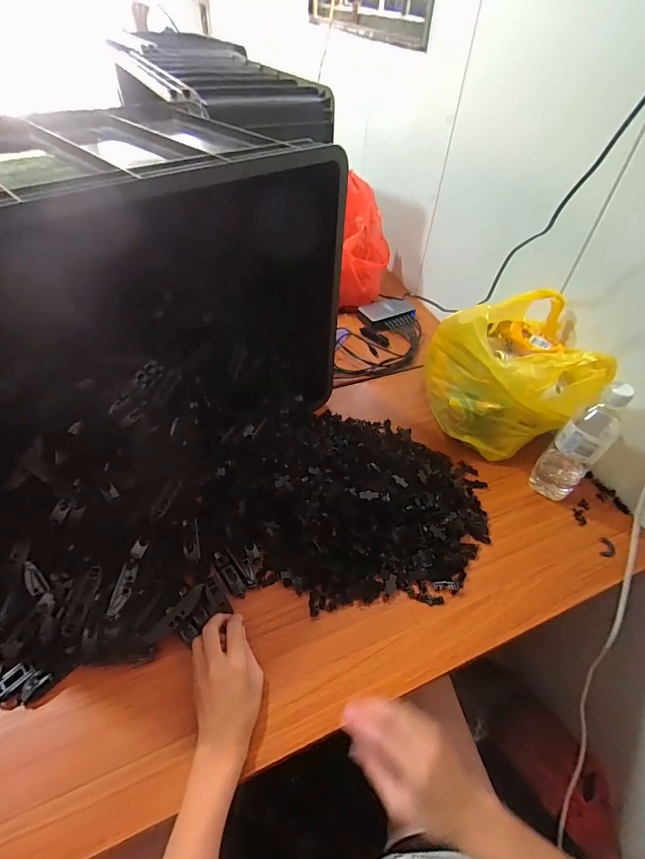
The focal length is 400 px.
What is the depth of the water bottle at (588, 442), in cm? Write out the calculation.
Endpoints: (629, 384), (538, 493)
True span ≈ 20.4 cm
Span in the image = √((629 - 538)² + (493 - 384)²) = 142 px
Depth = focal length × true span / span in the image = 400 × 20.4 / 142 = 57.5 cm
